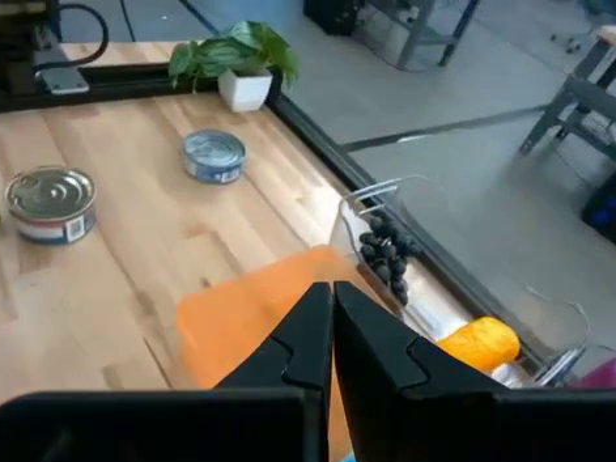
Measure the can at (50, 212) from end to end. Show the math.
True span: about 8.5 cm
Endpoints: (50, 166), (50, 244)
Span in pixels = 244 - 166 = 78 px
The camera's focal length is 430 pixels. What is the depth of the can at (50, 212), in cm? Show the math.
Depth = focal length * true span / span in pixels = 430 * 8.5 / 78 = 46.9 cm
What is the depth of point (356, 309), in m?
0.090
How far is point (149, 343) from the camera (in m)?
0.401
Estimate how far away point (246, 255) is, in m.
0.508
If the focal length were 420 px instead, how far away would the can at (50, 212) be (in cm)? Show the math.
Depth = focal length * true span / span in pixels = 420 * 8.5 / 78 = 45.8 cm
